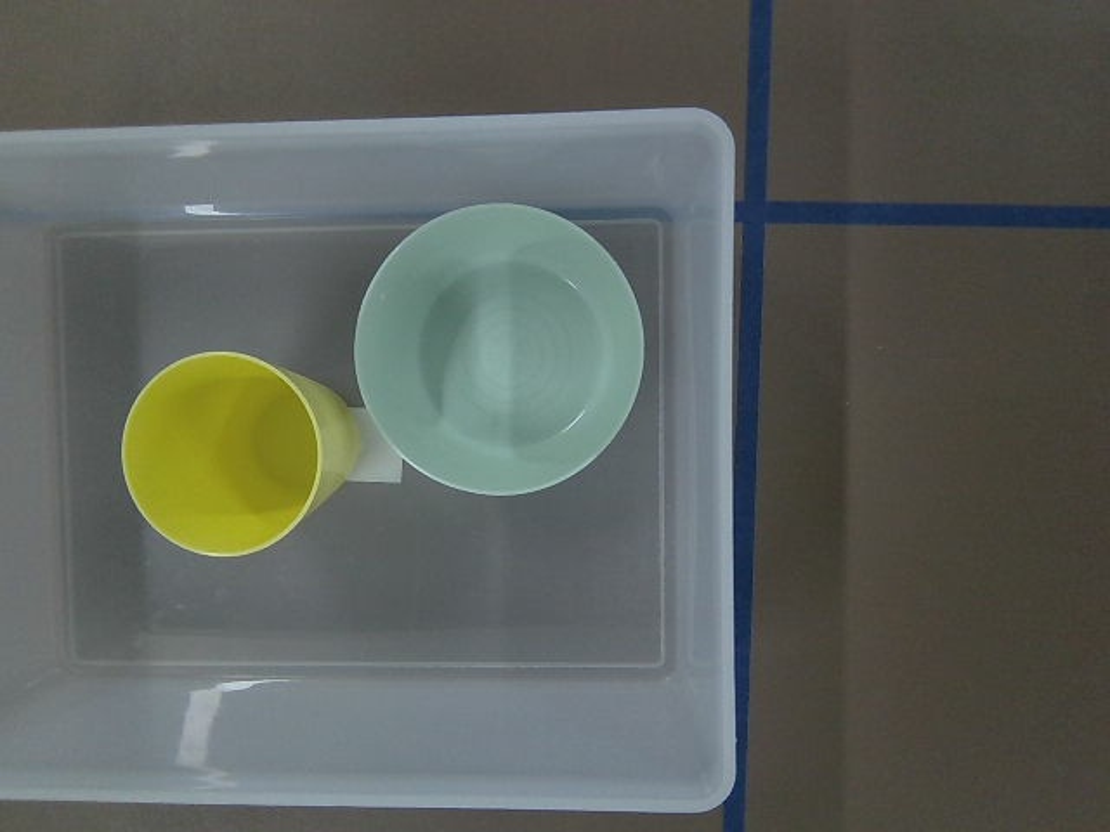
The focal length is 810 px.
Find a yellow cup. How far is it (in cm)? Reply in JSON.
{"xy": [236, 442], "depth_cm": 36.6}
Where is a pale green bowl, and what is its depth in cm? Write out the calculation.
Location: (498, 337)
Edges: (397, 451), (601, 247)
Span in the image = sqrt((601 - 397)^2 + (451 - 247)^2) = 288 px
Actual span: about 12.0 cm
Depth = focal length * actual span / span in the image = 810 * 12.0 / 288 = 33.8 cm
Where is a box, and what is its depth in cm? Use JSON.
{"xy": [437, 645], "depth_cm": 38.3}
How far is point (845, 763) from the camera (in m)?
0.376
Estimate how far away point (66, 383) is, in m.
0.387
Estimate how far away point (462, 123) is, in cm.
27.8
